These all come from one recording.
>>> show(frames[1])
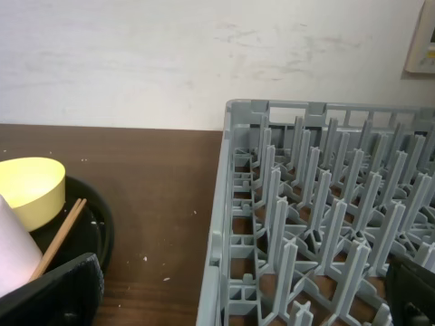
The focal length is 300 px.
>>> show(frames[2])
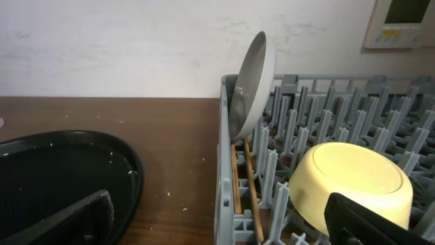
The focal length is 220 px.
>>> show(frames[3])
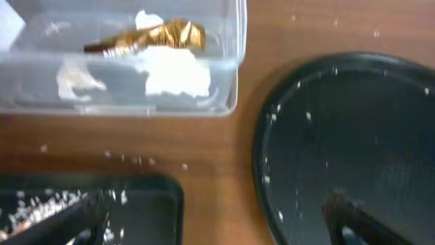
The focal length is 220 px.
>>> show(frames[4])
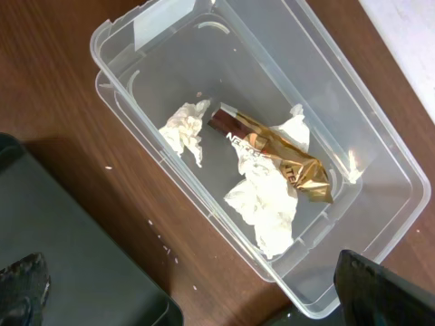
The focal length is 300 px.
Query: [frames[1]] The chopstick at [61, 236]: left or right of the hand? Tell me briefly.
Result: Left, no doubt.
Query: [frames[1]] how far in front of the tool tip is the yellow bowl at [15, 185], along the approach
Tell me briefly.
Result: The yellow bowl at [15, 185]: 26 cm.
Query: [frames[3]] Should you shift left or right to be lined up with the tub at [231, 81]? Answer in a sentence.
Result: For the tub at [231, 81], it's right.
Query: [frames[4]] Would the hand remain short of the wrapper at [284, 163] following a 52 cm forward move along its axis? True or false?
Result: False
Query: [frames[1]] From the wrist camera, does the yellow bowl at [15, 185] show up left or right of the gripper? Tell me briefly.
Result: The yellow bowl at [15, 185]? left.
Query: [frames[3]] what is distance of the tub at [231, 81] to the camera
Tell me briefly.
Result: Close to 31 cm.
